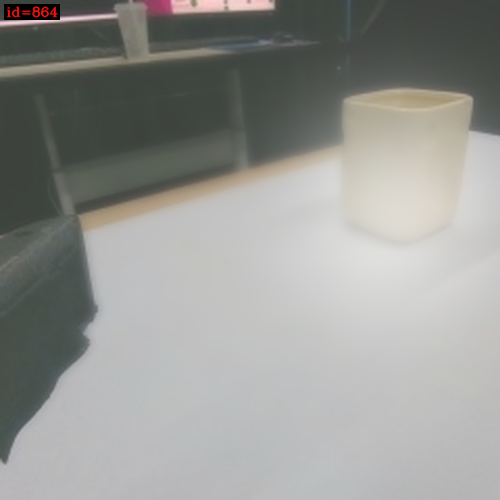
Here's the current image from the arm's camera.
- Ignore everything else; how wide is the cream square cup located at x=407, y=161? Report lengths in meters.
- 0.098 meters
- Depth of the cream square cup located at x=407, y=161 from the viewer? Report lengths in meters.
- 0.339 meters
